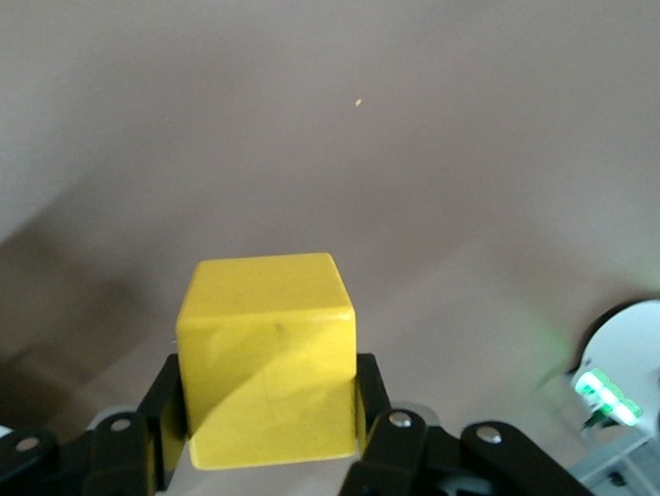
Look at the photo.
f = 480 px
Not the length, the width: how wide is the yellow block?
48 mm
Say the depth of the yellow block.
128 mm
